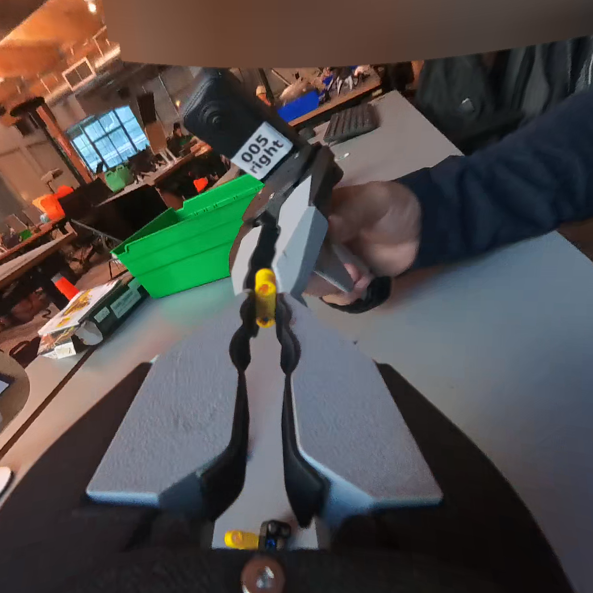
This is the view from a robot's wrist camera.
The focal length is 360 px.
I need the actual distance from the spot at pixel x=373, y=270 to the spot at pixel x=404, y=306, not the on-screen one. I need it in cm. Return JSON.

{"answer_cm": 4.8}

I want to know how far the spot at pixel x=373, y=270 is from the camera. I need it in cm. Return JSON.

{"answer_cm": 30.6}

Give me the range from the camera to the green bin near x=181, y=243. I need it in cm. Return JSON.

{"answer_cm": 52.4}

